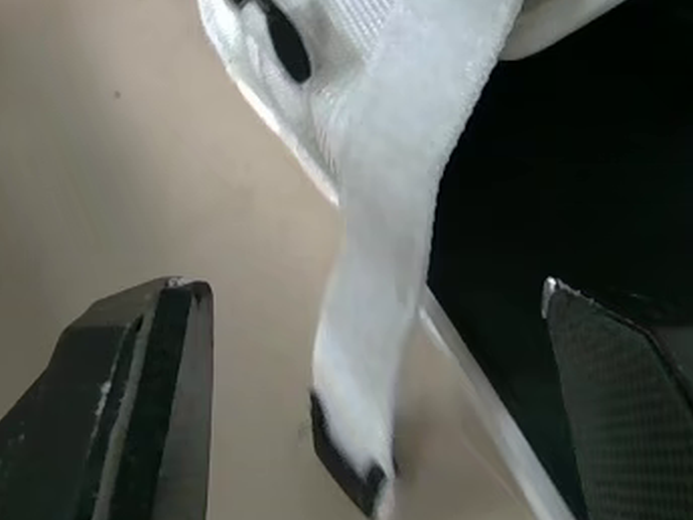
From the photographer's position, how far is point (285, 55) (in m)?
0.177

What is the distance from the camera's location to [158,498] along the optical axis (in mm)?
63

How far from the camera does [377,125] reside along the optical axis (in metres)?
0.121

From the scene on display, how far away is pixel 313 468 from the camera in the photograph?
0.549 feet

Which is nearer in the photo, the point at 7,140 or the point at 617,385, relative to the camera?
the point at 617,385

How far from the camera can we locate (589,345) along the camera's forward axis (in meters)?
0.095

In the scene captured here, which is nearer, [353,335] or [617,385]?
[617,385]

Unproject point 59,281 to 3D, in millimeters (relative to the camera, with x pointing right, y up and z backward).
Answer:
(-80, -6, -215)

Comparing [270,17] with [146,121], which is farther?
[146,121]

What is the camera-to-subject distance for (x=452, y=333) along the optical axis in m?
0.173

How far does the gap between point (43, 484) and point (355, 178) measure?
7.8 cm

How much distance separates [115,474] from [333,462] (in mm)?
106

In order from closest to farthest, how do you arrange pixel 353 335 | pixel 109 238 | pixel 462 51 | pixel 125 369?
pixel 125 369, pixel 462 51, pixel 353 335, pixel 109 238

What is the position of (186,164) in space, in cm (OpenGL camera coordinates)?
(-4.6, 2.7, -22.4)

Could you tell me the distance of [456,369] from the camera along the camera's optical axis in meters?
0.170

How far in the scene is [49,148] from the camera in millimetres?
244

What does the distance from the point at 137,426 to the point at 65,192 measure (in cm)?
18.2

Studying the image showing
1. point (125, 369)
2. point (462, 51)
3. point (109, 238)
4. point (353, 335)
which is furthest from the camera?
point (109, 238)

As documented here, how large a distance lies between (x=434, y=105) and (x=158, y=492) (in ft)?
0.233

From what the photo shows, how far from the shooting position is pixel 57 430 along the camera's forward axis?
6.4 centimetres

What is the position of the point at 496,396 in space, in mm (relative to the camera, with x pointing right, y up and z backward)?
(30, -28, -165)

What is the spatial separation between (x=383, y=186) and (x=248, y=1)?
0.271ft
